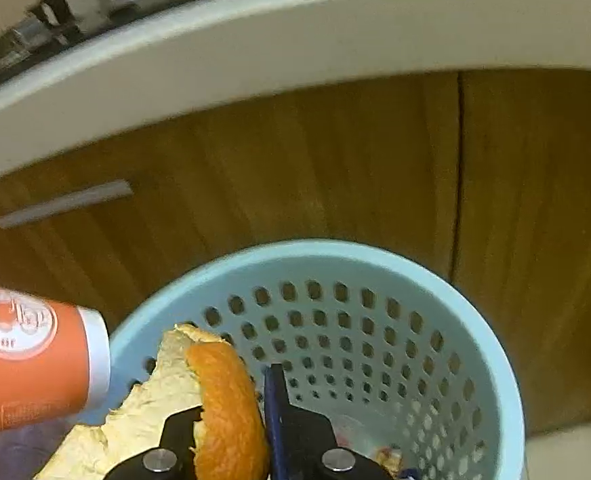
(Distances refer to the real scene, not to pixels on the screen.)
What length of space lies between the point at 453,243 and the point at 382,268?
91 mm

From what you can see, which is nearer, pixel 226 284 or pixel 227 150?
pixel 227 150

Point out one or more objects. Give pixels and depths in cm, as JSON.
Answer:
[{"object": "basket", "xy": [487, 354], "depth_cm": 21.1}]

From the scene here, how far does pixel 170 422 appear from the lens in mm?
89

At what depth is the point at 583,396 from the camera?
1.752 feet

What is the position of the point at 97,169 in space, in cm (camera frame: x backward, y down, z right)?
(-27.7, -5.4, -14.2)

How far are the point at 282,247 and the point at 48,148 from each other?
0.18 meters

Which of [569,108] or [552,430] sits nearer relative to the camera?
[569,108]

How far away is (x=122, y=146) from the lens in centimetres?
26.4

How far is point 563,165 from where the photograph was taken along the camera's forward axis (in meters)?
0.27

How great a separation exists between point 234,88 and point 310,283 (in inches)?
6.02

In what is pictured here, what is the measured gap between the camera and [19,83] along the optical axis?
25.7cm

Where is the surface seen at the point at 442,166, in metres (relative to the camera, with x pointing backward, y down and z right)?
(-0.278, -0.052, 0.104)

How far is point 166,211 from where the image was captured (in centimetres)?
31.0

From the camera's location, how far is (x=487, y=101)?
24.1cm

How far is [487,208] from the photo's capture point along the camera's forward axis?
30.1 cm

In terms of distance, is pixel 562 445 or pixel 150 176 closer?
pixel 150 176

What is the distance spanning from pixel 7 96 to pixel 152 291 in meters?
0.22
